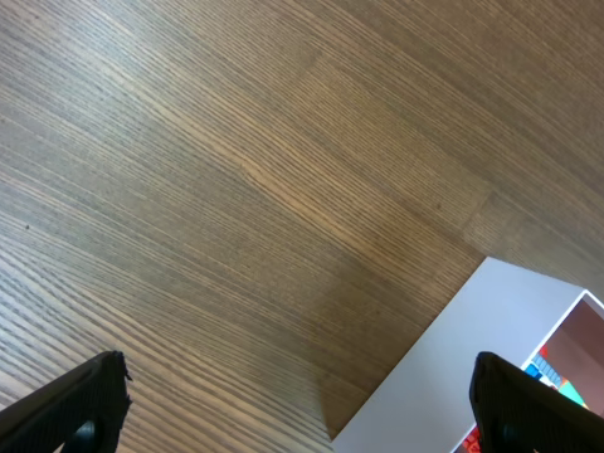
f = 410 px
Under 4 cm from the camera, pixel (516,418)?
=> Nope.
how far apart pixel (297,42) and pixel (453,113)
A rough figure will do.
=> 12 cm.
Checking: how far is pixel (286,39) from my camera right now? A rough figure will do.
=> 27 cm.
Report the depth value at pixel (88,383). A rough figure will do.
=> 8 cm.
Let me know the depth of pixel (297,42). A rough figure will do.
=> 27 cm.
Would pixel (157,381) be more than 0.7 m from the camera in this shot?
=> Nope.
